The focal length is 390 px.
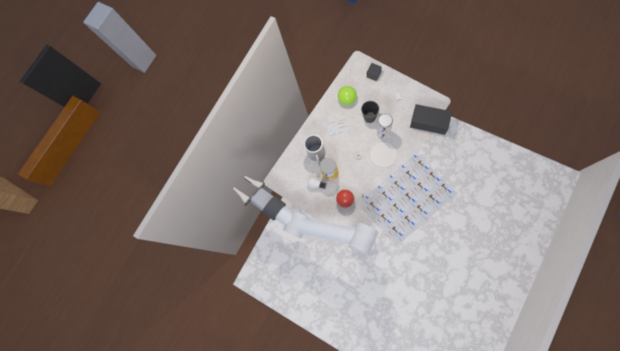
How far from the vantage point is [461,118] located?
244.9 cm

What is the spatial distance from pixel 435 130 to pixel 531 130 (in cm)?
127.1

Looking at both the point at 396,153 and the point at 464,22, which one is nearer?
the point at 396,153

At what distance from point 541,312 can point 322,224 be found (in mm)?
702

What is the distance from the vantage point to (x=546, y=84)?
243.1 cm

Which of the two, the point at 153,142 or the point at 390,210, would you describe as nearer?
the point at 390,210

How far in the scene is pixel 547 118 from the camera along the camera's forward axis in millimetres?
2377

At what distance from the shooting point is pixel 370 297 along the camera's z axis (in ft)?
4.488

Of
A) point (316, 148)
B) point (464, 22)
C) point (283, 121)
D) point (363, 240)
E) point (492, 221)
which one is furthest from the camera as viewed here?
point (464, 22)

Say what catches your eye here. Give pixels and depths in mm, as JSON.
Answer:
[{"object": "mug", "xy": [314, 145], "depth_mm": 1531}, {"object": "can", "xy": [384, 126], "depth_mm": 1378}, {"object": "jar", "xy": [329, 169], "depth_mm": 1384}, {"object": "box", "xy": [431, 119], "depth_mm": 1435}]

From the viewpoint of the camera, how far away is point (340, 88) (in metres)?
1.524

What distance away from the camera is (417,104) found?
1.457 m

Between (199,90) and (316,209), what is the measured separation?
1.678 meters

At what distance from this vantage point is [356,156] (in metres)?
1.491

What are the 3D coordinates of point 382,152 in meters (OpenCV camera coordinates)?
(0.279, -0.088, 1.488)

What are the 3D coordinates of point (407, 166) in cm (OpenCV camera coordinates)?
(36.8, -3.4, 146.6)

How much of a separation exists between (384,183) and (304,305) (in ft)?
1.746

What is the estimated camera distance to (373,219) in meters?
1.434
